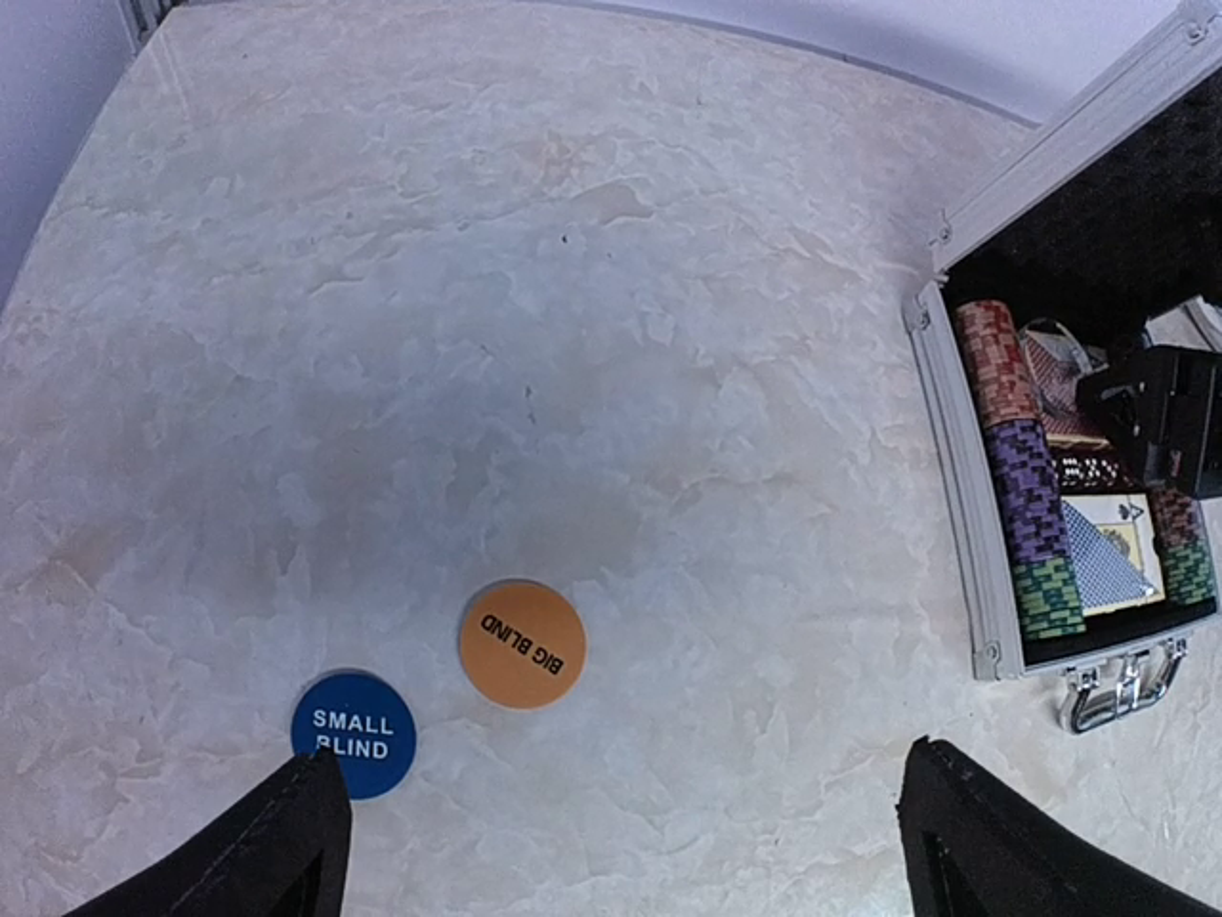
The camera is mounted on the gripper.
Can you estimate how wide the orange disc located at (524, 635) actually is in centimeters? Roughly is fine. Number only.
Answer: 5
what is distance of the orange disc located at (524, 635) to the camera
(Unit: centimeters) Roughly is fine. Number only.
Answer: 25
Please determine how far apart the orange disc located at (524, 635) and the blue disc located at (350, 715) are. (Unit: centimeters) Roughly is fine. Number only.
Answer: 7
